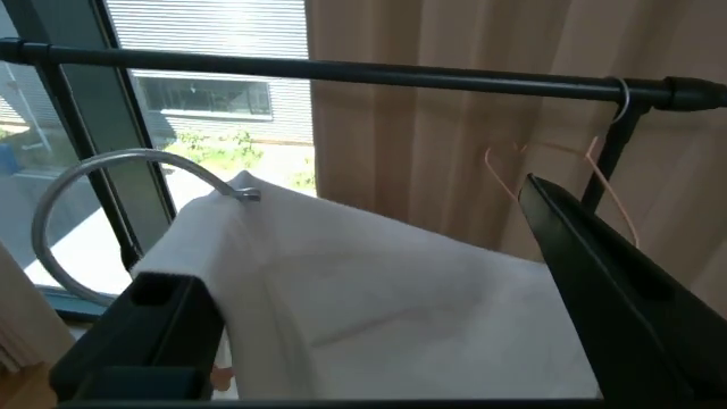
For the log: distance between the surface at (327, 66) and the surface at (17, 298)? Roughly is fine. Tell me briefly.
Somewhere around 35 inches.
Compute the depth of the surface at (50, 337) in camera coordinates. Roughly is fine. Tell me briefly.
The depth is 34 inches.
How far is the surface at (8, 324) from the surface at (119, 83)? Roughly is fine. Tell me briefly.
I get 25 inches.
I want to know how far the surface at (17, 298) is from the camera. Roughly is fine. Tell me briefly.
It's about 30 inches away.
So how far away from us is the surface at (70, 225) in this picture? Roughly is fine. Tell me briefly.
The surface at (70, 225) sits about 34 inches away.
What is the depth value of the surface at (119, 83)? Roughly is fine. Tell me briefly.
The depth is 23 inches.
